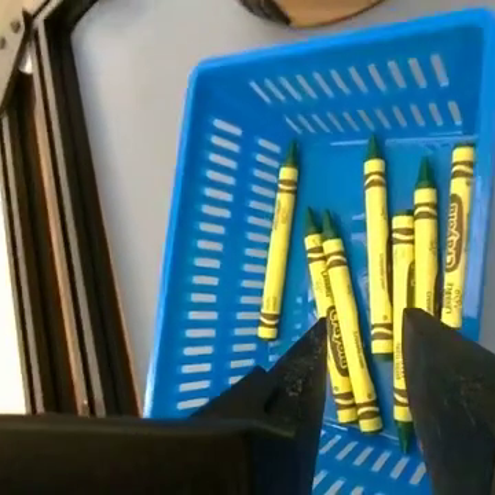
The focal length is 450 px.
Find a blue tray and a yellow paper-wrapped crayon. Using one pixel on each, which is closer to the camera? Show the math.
Blue tray: at (398, 81), depth ≈ 14.9 cm
Yellow paper-wrapped crayon: at (337, 362), depth ≈ 17.9 cm
Comparison: 14.9 < 17.9
Answer: blue tray
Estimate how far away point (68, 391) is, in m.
0.264
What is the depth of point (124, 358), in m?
0.254
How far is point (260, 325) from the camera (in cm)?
19.9
